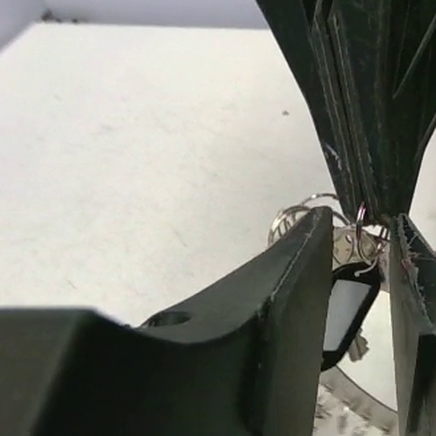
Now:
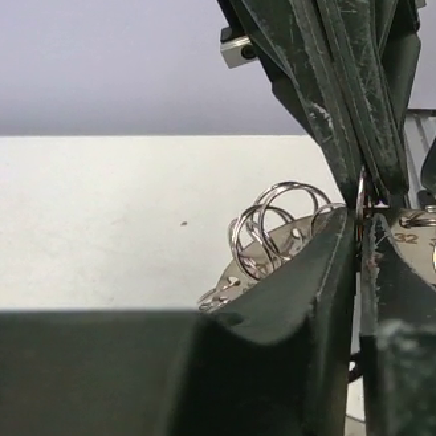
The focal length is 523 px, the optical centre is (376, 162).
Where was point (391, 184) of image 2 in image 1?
moved
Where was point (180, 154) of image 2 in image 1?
hidden
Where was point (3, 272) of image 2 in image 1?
[129, 143]
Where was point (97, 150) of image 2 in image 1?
[215, 41]
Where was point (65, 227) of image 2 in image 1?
[182, 109]
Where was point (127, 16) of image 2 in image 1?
out of view
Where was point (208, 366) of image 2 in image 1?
on the gripper
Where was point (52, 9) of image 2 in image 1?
out of view
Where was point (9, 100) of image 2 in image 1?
out of view
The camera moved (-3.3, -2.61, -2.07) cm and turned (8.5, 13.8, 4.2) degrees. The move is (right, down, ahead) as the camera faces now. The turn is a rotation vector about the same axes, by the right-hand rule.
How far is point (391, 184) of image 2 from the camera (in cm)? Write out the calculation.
Match in image 1: it moved, so can't triangulate
Estimated depth ≈ 14.9 cm
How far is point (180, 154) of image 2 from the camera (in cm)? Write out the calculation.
Match in image 1: hidden, so can't triangulate
Estimated depth ≈ 72.0 cm
